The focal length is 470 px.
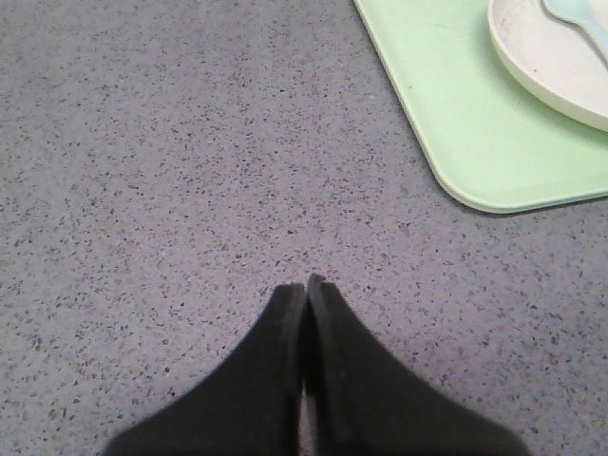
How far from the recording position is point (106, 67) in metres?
0.34

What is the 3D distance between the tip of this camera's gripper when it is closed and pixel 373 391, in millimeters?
52

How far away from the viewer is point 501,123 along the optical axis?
310mm

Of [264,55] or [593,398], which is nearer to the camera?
[593,398]

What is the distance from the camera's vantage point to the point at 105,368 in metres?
0.22

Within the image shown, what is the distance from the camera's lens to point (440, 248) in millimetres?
258

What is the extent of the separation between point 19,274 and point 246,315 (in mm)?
122

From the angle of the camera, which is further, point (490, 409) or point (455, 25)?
point (455, 25)

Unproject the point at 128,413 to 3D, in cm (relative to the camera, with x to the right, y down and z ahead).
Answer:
(-7.7, 9.0, 20.8)

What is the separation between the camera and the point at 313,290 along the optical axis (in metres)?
0.11

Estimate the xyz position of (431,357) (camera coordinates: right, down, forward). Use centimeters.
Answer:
(6.0, 7.1, 22.4)

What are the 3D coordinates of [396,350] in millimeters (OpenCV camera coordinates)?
(44, 68, 226)

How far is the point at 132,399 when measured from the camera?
21.1 centimetres

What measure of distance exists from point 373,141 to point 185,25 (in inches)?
7.23

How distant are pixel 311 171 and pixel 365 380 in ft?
0.73

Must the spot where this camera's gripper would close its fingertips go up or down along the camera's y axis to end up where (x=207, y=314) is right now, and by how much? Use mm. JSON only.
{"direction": "down", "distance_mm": 20}

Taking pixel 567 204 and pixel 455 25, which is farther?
pixel 455 25

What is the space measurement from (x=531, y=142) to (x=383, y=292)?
147 millimetres

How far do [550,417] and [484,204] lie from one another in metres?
0.11

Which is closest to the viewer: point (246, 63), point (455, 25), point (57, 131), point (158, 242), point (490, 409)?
point (490, 409)

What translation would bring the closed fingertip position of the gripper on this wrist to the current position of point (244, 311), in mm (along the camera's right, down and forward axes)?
(-30, 18, 118)

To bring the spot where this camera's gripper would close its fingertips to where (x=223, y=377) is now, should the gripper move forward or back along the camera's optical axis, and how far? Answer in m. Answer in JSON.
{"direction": "back", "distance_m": 0.045}

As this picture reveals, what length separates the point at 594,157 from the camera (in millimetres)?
294

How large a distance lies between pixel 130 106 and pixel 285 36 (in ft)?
0.42

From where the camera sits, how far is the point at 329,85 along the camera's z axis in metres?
0.33

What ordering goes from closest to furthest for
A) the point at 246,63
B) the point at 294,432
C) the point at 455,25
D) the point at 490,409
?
the point at 294,432
the point at 490,409
the point at 246,63
the point at 455,25

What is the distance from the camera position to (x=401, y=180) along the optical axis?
28.5cm
